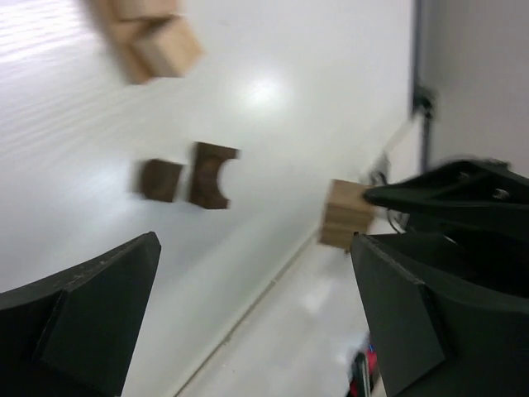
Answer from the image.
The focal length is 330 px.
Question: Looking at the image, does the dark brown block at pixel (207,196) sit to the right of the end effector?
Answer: Nope.

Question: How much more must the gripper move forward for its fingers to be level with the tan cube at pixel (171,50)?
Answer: 13.6 centimetres.

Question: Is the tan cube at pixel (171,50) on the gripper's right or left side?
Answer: Left.

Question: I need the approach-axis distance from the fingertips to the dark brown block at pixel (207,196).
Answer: 11.8 centimetres.

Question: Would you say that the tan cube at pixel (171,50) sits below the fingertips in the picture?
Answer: Nope.

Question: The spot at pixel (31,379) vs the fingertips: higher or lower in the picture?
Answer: Lower.

